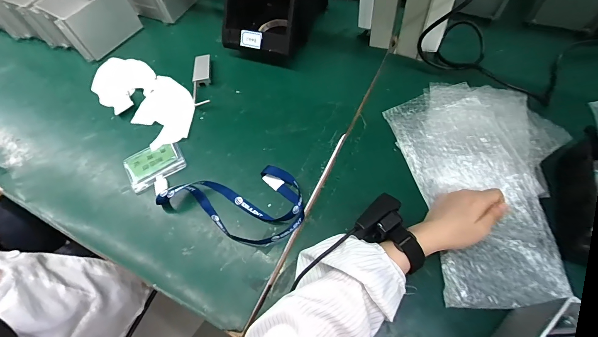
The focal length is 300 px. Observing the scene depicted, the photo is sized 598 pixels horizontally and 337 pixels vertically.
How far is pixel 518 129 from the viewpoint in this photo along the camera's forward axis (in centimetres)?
49.9

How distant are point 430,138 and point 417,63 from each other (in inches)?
7.32

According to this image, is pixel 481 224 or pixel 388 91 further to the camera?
pixel 388 91

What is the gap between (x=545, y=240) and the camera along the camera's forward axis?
1.340 ft

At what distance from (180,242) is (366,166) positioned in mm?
318

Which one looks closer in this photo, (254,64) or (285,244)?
(285,244)

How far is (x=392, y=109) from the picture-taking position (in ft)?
1.81

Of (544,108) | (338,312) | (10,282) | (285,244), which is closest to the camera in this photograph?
(338,312)

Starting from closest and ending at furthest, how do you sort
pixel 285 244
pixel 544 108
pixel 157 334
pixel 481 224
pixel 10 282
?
1. pixel 481 224
2. pixel 285 244
3. pixel 544 108
4. pixel 10 282
5. pixel 157 334

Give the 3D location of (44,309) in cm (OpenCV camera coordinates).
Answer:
(-49.6, 27.5, 58.5)

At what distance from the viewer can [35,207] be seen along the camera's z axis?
48.7 centimetres

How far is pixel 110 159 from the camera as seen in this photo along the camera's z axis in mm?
552

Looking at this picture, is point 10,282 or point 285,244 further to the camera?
point 10,282

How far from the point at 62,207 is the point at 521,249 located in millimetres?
695

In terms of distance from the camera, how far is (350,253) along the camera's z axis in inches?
14.60

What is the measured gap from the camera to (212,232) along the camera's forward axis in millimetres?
463

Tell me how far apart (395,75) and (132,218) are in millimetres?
529

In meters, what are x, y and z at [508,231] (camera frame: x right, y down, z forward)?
(0.291, 0.087, 0.426)

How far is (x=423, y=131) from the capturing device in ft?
1.65

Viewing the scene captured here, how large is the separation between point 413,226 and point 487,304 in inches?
4.79

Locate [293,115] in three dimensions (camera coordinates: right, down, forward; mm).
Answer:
(-11, -99, 570)

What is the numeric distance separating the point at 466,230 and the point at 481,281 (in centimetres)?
7.3

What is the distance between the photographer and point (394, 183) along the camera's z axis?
1.574 ft
